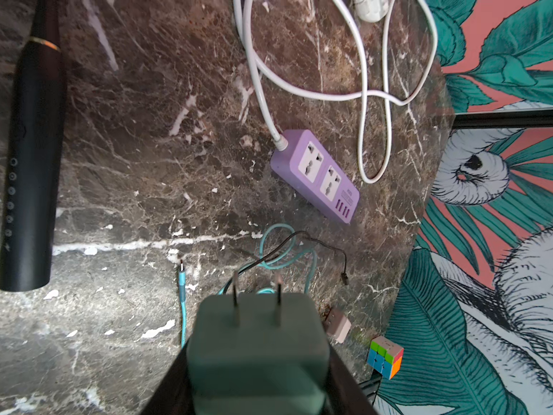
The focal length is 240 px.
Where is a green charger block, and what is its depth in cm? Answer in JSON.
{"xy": [257, 364], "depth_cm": 6.5}
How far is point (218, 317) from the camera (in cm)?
7.5
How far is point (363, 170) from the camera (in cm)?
40.1
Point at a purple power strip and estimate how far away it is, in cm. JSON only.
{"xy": [305, 164], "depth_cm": 27.0}
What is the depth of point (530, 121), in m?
0.61
